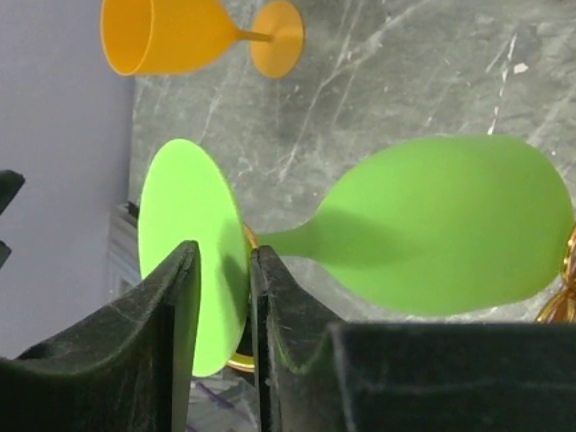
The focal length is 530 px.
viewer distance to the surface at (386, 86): 16.9 inches.
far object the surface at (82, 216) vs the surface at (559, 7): The surface at (82, 216).
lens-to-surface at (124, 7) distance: 16.5 inches.
